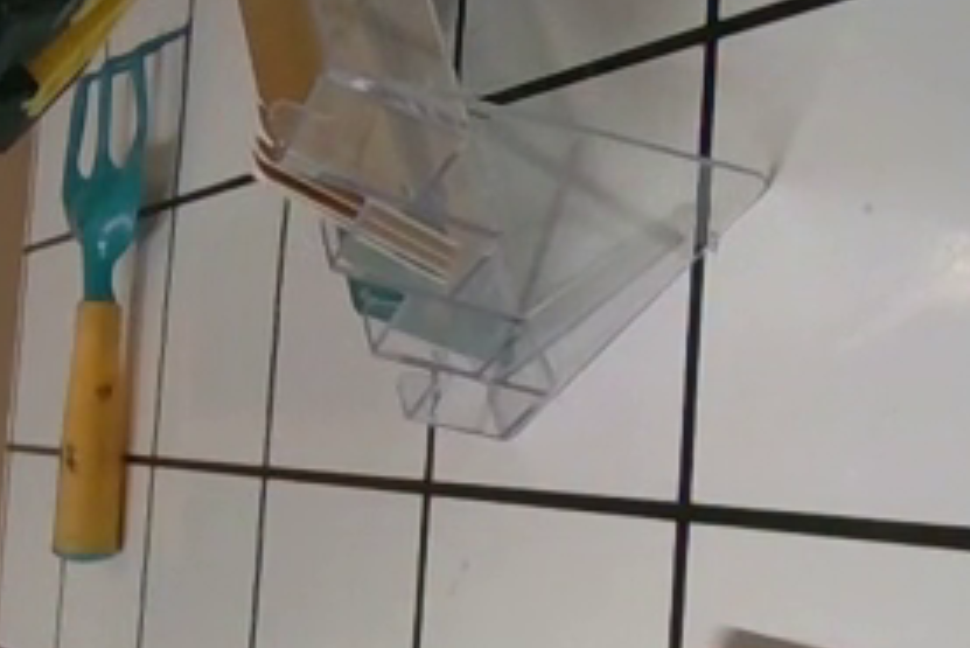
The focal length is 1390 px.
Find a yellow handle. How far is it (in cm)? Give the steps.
Location: (96, 429)
Opposite edges: (88, 559), (97, 303)
Size in pixels = sqrt((97 - 88)^2 + (559 - 303)^2) = 256 px
Actual size: about 10.0 cm
Distance = focal length * actual size / size in pixels = 1390 * 10.0 / 256 = 54.3 cm
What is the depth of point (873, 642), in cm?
24.0
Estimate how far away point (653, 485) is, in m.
0.29
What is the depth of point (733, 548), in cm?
27.1
